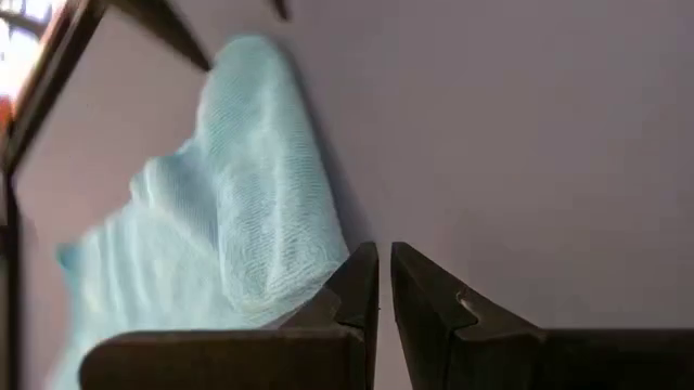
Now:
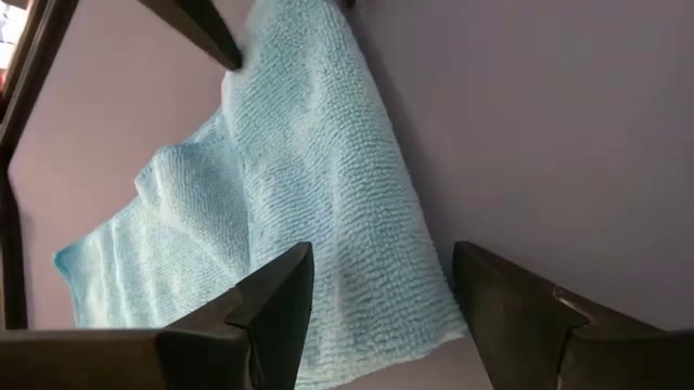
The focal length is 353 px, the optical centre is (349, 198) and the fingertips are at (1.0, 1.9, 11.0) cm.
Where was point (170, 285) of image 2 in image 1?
[155, 272]
